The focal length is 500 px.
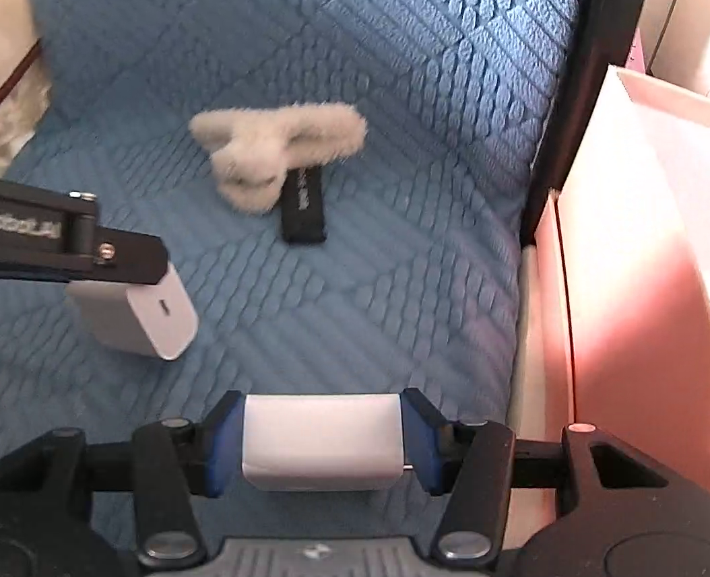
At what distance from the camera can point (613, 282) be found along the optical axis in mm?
180

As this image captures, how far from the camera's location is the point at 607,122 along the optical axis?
20.1 cm

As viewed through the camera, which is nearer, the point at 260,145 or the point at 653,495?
the point at 653,495

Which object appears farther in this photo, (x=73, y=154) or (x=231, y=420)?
(x=73, y=154)

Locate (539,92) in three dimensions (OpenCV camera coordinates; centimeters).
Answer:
(10.3, -10.7, 24.6)

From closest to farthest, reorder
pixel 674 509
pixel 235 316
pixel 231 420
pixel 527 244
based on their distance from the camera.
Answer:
1. pixel 674 509
2. pixel 231 420
3. pixel 235 316
4. pixel 527 244

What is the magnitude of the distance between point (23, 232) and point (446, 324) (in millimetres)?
196

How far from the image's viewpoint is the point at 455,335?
24.3 centimetres

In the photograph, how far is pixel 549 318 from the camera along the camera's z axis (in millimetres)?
245

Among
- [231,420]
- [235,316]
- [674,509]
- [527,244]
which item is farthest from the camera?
[527,244]

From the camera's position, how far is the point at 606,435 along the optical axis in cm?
8.8

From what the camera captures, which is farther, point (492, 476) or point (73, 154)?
point (73, 154)

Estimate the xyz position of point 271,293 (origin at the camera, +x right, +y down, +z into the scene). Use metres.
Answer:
(-0.043, 0.002, 0.254)

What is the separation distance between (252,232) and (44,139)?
0.20 metres

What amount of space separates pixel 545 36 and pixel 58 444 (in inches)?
10.49

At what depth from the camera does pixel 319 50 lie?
0.28 meters

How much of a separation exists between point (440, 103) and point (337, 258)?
111mm

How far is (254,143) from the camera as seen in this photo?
279mm

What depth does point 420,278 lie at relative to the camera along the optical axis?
264 mm

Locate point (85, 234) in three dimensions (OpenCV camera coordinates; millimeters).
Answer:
(-71, -14, 117)

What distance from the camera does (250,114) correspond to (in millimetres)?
281

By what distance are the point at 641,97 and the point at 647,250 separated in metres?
0.10

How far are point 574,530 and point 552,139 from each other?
24.7cm
